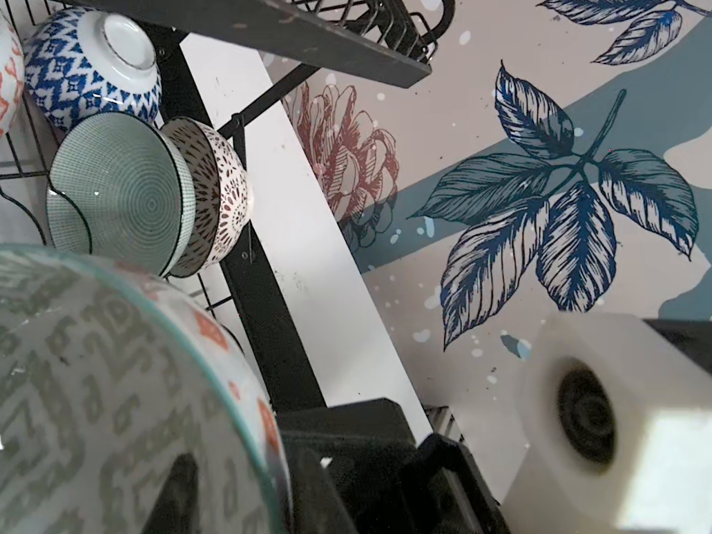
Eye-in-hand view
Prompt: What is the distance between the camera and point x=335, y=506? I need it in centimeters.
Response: 8.4 cm

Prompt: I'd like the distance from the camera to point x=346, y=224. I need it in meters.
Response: 0.761 m

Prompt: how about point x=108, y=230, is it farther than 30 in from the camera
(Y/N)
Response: N

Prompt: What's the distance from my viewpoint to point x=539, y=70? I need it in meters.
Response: 0.610 m

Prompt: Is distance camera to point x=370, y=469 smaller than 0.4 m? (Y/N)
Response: Y

